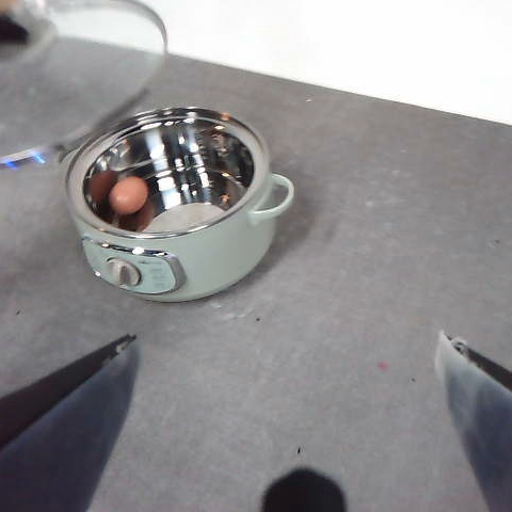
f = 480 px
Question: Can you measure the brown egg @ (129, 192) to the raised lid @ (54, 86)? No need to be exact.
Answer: The distance is about 46 cm.

